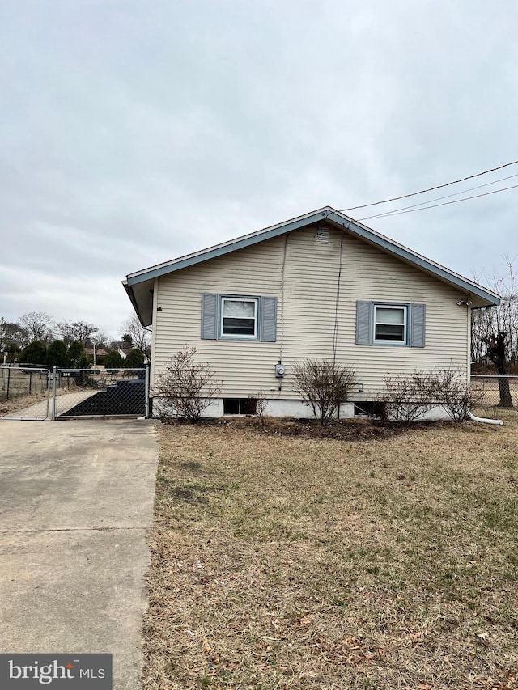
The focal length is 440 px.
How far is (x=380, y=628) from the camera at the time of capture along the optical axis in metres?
2.54

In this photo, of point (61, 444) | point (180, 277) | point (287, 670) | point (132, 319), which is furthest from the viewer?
point (132, 319)

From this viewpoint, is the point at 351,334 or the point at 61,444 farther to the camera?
the point at 351,334

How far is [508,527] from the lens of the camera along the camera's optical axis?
421 cm

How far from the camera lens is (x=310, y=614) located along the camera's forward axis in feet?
8.63

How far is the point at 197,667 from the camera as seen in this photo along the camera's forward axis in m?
2.14

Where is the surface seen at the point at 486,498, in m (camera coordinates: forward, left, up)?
(5.12, -2.68, -1.81)

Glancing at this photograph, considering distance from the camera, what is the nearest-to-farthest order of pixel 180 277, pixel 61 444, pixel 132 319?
pixel 61 444 < pixel 180 277 < pixel 132 319

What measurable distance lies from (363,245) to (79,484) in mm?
8850

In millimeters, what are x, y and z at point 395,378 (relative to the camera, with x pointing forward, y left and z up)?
(11172, -3497, -851)

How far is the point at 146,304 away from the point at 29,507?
1006 cm

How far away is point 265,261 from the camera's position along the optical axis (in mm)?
10820

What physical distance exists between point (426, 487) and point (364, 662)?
142 inches

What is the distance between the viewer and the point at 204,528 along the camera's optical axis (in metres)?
3.91

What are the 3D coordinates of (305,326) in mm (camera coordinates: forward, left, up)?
(10938, -1168, 467)

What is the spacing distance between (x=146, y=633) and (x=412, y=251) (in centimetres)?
1023

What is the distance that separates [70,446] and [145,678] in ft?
18.9

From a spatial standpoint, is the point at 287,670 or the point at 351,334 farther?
the point at 351,334

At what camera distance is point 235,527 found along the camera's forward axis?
13.0ft

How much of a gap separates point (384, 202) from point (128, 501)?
10450mm

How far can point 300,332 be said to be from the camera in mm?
10914

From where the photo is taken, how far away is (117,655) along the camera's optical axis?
217 centimetres

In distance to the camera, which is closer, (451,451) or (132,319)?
(451,451)
